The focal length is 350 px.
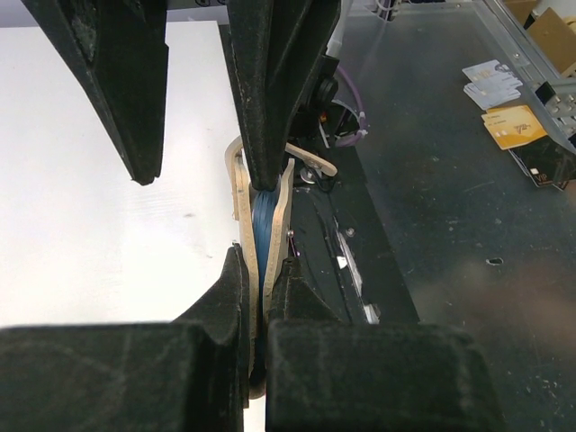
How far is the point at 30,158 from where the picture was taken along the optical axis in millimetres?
452

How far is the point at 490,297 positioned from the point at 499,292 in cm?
1.5

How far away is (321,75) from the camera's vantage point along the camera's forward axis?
39.1 cm

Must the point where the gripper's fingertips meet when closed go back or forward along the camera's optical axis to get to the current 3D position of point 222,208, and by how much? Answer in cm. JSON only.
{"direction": "forward", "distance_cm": 30.4}

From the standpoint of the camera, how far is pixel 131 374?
0.031 m

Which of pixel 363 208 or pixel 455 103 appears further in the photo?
pixel 455 103

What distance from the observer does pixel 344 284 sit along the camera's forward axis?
425 millimetres

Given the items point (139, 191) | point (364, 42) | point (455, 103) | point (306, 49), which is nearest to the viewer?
point (306, 49)

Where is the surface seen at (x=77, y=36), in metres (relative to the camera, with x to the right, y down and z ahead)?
(-0.067, -0.058, 0.109)

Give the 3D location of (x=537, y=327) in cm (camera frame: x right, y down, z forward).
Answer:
(30.3, 13.1, 42.7)

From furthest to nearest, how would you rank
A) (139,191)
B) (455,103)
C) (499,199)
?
1. (455,103)
2. (499,199)
3. (139,191)

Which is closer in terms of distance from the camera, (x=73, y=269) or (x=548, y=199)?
(x=73, y=269)

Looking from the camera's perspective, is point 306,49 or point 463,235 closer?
point 306,49

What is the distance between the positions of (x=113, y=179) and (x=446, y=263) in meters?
0.444

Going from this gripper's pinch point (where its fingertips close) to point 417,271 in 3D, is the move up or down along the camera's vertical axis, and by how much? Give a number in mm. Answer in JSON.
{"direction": "down", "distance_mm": 46}

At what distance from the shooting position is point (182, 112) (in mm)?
518

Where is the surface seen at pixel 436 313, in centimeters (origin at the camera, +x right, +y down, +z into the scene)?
(17.5, 11.2, 42.0)

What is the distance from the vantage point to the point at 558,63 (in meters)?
1.052

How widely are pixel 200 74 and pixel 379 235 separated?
0.376 m

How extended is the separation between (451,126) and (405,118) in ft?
0.254

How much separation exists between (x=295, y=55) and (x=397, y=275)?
362 mm

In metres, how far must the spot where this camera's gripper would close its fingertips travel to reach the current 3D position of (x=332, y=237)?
0.310

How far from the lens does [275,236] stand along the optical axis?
11.4 centimetres

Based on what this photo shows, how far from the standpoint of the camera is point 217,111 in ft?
1.732

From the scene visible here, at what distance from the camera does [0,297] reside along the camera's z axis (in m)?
0.371

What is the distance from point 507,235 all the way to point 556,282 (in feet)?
0.272

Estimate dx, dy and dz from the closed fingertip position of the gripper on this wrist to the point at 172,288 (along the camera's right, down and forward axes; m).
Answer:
(-0.127, 0.058, 0.248)
